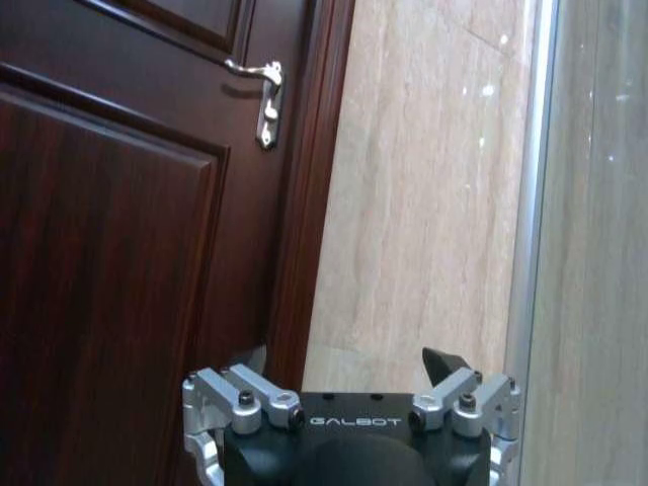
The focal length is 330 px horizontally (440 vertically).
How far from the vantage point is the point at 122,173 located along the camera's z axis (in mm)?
598

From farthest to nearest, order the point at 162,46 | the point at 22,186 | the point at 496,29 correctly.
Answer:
the point at 496,29 > the point at 162,46 > the point at 22,186

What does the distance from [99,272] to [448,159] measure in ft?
2.39

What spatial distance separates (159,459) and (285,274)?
357 millimetres

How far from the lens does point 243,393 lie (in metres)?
0.14

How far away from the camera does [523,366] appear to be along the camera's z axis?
2.447 feet

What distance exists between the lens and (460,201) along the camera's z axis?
748 millimetres

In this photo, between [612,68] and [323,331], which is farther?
[612,68]

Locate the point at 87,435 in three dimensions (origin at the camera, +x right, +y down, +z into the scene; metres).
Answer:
(-0.436, 0.247, 0.572)

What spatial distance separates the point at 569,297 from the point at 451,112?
1.627 ft

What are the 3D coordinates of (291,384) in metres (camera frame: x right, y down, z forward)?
(-0.072, 0.176, 0.571)

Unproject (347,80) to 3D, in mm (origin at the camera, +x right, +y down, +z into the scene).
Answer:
(32, -260, 660)

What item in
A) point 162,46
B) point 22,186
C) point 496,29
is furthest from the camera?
point 496,29

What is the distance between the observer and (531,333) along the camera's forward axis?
2.466 ft

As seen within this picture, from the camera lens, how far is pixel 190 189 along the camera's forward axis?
641 mm

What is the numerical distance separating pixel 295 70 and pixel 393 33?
0.730ft

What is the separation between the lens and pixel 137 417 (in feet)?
1.97

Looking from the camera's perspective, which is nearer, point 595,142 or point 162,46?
point 162,46

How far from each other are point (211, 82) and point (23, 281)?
1.385ft

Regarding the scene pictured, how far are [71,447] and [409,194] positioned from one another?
729mm

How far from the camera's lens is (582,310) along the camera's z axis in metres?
0.88

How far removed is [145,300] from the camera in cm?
60.7

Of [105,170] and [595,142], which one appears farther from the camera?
[595,142]
